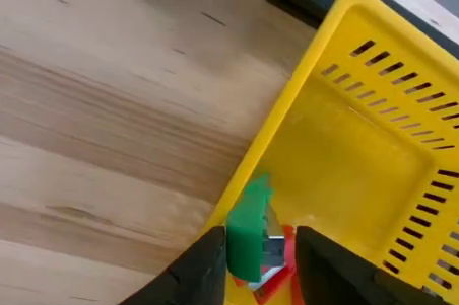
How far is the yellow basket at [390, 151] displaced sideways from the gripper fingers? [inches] Right 3.0 inches.
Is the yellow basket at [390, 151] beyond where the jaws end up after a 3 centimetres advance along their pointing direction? Yes.
